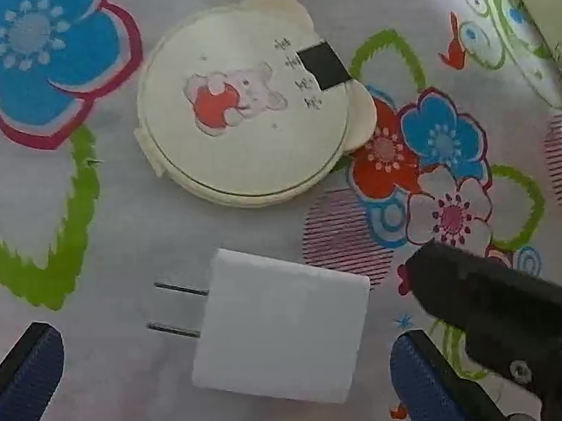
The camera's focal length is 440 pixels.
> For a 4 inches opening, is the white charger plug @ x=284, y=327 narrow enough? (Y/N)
Y
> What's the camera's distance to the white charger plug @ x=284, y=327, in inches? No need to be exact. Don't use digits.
four inches
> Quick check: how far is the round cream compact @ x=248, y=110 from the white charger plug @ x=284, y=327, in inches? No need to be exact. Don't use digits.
three inches
